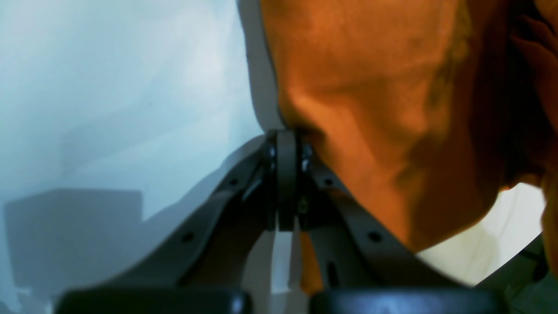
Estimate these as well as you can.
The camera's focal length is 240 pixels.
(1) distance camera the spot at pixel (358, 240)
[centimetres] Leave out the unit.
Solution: 6.0
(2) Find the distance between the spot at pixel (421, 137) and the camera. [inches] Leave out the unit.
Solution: 5.5
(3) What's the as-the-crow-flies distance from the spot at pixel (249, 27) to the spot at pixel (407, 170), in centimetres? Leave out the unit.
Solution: 11.6
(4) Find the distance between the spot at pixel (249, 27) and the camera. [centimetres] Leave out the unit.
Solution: 10.5
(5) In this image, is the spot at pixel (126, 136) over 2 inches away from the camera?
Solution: yes
